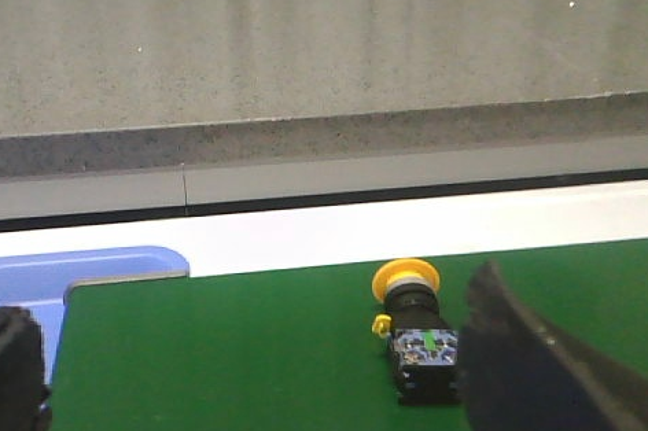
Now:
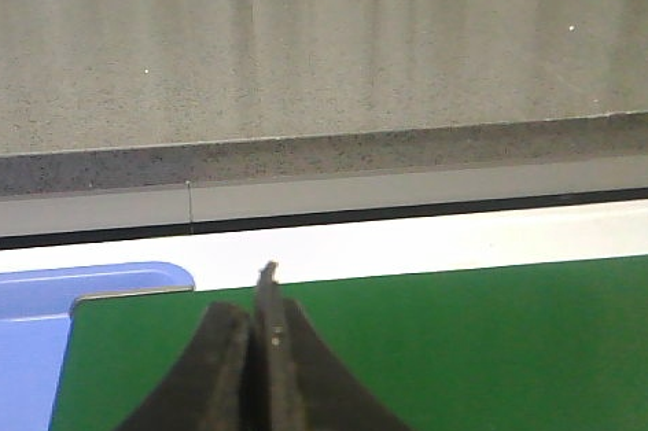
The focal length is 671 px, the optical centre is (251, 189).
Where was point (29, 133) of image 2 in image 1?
[21, 115]
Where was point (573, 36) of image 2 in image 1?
[573, 12]
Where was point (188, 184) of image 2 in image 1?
[183, 166]
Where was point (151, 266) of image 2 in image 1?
[146, 251]
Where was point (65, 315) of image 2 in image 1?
[59, 300]
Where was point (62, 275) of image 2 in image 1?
[56, 259]
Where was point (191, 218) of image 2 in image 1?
[186, 201]
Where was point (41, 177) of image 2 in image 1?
[34, 160]
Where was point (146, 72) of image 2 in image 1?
[139, 50]
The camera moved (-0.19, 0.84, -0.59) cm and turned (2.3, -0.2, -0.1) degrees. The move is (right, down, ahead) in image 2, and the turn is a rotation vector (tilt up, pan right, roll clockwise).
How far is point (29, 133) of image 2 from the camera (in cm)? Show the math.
Match in image 1: (21, 115)
Lens distortion: small
Corrected for the turn = (21, 115) rotated by (-2.3, 0.2, 0.1) degrees = (25, 142)
Shift in y = 142 - 133 = 9 px, too small to triangulate
Depth ≈ 60.9 cm
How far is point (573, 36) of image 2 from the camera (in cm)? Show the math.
Match in image 1: (573, 12)
Lens distortion: small
Corrected for the turn = (573, 12) rotated by (-2.3, 0.2, 0.1) degrees = (573, 41)
Shift in y = 41 - 36 = 5 px, too small to triangulate
Depth ≈ 80.8 cm
